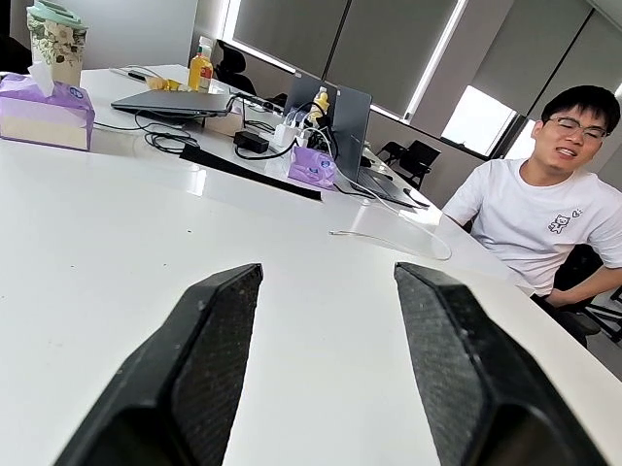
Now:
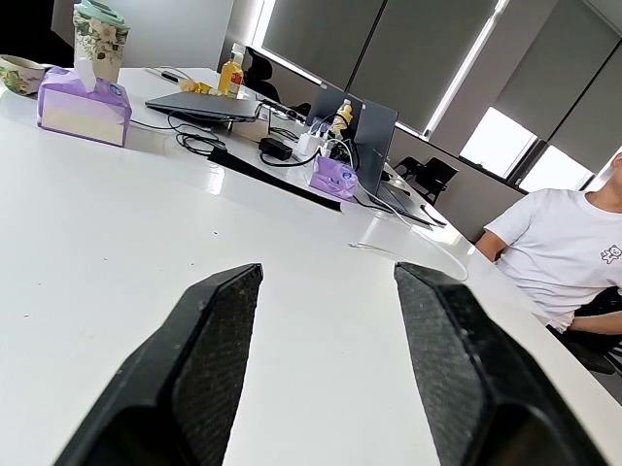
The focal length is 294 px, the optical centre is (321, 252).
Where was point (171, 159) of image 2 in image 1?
[141, 160]
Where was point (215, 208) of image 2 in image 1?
[189, 206]
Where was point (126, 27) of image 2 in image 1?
[84, 27]
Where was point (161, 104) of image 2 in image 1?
[128, 104]
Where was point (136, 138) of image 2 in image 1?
[102, 141]
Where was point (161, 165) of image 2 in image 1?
[130, 167]
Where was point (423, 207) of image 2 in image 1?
[406, 190]
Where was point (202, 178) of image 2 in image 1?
[176, 177]
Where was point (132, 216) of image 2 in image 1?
[101, 220]
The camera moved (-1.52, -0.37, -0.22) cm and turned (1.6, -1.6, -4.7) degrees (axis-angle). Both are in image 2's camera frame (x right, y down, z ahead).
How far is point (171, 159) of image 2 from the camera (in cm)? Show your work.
In image 1: (141, 160)
Lens distortion: small
Corrected for the turn = (141, 160) rotated by (-1.6, 1.6, 4.7) degrees = (161, 157)
Disparity in x = 161 - 171 = -10 px
Pixels from centre = 161 - 321 = -160 px
Depth = (focal length * move right - pixels from centre * move ahead) / disparity = (294 * (-1.52) - (-160) * (-0.22)) / (-10) = (-446.88 - 35.2) / (-10) = -482.08 / (-10) = 48.2 cm
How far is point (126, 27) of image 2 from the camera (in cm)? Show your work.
In image 1: (84, 27)
Lens distortion: small
Corrected for the turn = (84, 27) rotated by (-1.6, 1.6, 4.7) degrees = (120, 27)
Disparity in x = 120 - 126 = -6 px, too small to triangulate
Estimated depth ~ 56.2 cm
